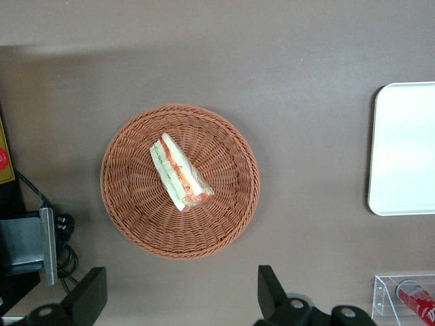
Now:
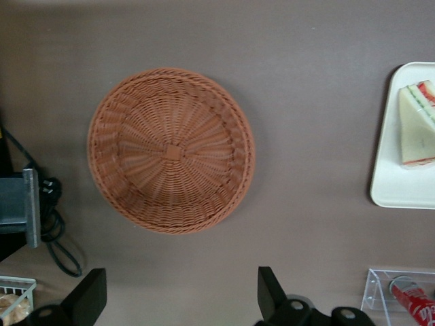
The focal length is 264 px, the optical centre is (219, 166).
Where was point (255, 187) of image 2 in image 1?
[261, 207]
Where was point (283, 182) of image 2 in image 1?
[287, 200]
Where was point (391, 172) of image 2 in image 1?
[385, 183]
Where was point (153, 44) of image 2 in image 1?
[157, 82]
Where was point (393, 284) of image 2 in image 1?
[400, 289]
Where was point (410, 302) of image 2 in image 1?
[418, 305]
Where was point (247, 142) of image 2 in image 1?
[252, 166]
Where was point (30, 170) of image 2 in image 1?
[47, 209]
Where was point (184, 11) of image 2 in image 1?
[184, 51]
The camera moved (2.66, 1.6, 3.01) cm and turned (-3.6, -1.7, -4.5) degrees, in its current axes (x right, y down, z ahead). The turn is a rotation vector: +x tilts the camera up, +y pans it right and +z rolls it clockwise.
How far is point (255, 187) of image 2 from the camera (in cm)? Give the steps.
Same point in image 1: (261, 207)
Lens distortion: small
With the camera's turn undone = (261, 207) rotated by (3.6, 1.7, 4.5) degrees = (266, 194)
Disparity in x = 266 − 255 = 11 px
Pixels from centre = 266 − 219 = 47 px
Depth = (focal length × move right − pixels from centre × move ahead) / disparity = (264 × 2.66 − 47 × 3.01) / 11 = (702.24 − 141.47) / 11 = 560.77 / 11 = 51.0 cm
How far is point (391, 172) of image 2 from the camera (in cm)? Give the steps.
Same point in image 1: (385, 183)
Lens distortion: small
With the camera's turn undone = (385, 183) rotated by (3.6, 1.7, 4.5) degrees = (394, 180)
Disparity in y = 180 − 172 = 8 px, too small to triangulate
Depth by eye ≈ 49.7 cm
